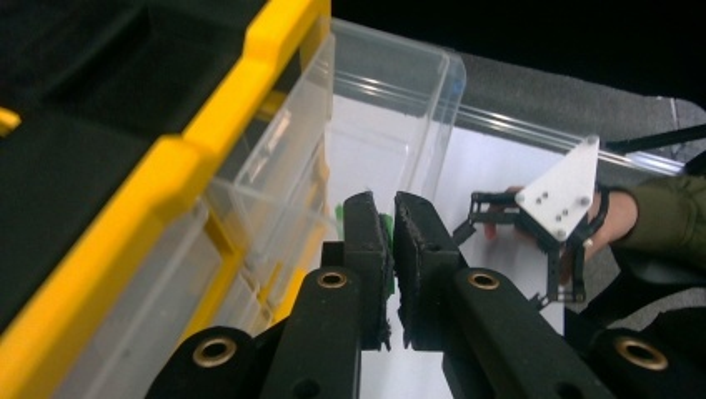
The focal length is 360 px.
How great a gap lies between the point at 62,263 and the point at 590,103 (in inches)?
67.20

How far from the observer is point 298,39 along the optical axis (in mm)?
178

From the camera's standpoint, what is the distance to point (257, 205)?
15.0cm

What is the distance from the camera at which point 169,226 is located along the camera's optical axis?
0.135 meters

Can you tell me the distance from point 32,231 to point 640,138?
5.138 ft

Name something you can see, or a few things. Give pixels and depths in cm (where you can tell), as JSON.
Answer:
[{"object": "white three-cornered plate", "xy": [563, 195], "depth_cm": 30.8}, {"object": "open clear drawer", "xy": [400, 107]}]

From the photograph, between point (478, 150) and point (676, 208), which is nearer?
point (676, 208)

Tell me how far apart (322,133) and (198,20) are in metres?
0.121

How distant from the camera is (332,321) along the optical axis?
0.199 feet

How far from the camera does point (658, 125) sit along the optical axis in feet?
4.555

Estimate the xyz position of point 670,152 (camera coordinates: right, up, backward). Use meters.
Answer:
(1.146, 0.173, -1.296)

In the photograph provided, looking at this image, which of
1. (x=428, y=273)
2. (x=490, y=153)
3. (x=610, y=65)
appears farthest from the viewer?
(x=610, y=65)

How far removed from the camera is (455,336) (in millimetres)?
74

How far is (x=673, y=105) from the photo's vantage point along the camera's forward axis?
1446 mm

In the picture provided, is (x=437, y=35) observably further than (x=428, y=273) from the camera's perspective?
Yes

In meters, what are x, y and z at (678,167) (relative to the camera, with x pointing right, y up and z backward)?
(1.138, 0.115, -1.255)

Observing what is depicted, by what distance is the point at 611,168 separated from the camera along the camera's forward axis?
1.269 m

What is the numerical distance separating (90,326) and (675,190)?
1.703 ft
